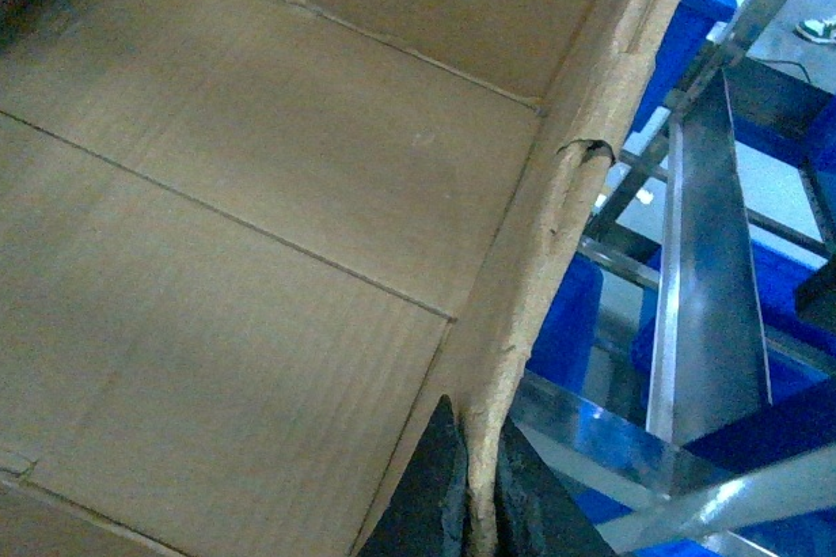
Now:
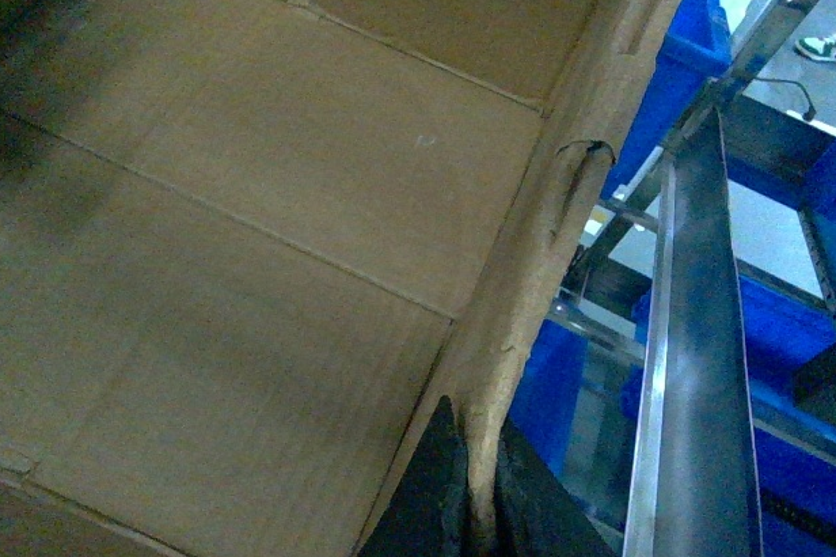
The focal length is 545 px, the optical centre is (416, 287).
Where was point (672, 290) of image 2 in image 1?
[682, 227]
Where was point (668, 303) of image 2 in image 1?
[679, 237]
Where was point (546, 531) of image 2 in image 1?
on the gripper
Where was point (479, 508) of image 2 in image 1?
on the gripper
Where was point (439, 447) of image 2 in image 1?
on the gripper
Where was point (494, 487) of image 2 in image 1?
on the gripper
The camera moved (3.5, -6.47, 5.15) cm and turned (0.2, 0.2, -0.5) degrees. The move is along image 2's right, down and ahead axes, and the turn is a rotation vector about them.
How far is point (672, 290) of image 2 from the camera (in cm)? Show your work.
Same point in image 1: (682, 227)
Lens distortion: small
Corrected for the turn = (682, 227) rotated by (-0.2, -0.2, 0.5) degrees = (680, 231)
Disparity in y = 231 - 290 = -59 px
Pixels from centre = 231 - 287 = -56 px
Depth = (focal length × move down - pixels from centre × move ahead) / disparity = (545 × (-6.47) - (-56) × 5.15) / (-59) = (-3526.15 - (-288.4)) / (-59) = -3237.75 / (-59) = 54.9 cm
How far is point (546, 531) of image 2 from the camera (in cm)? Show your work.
Same point in image 1: it moves with the camera, so can't triangulate
Depth by eye ≈ 6.8 cm
